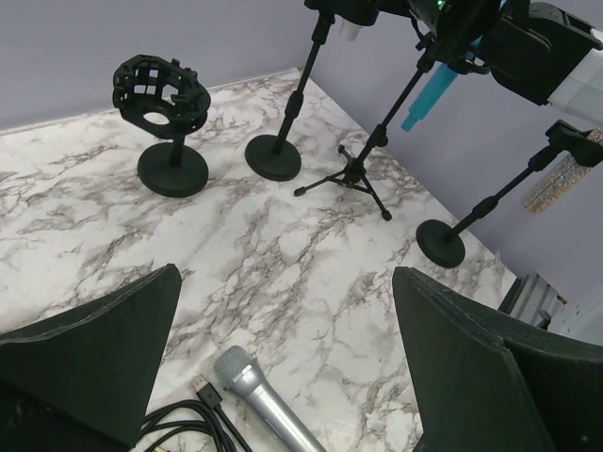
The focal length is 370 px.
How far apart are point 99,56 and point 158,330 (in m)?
0.591

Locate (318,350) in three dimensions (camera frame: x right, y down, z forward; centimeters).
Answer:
(2.1, 17.1, 52.3)

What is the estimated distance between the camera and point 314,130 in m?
0.813

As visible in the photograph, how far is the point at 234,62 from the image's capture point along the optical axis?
771 millimetres

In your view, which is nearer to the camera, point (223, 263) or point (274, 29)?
point (223, 263)

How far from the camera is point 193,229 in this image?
559mm

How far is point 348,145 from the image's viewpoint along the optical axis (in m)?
0.828

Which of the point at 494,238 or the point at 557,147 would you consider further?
the point at 494,238

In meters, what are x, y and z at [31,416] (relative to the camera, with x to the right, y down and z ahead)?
(-0.050, 0.034, 0.067)

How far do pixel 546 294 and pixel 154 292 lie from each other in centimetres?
89.0

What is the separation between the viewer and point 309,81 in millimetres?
923

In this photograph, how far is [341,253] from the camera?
0.640 m

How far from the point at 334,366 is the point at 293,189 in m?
0.321

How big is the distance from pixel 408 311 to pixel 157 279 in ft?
0.289

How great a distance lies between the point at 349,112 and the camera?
943mm

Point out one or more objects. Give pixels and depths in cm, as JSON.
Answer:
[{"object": "silver microphone", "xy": [259, 400], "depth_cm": 41.9}]

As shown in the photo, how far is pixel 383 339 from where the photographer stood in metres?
0.574

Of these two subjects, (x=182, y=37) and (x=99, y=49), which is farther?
(x=182, y=37)
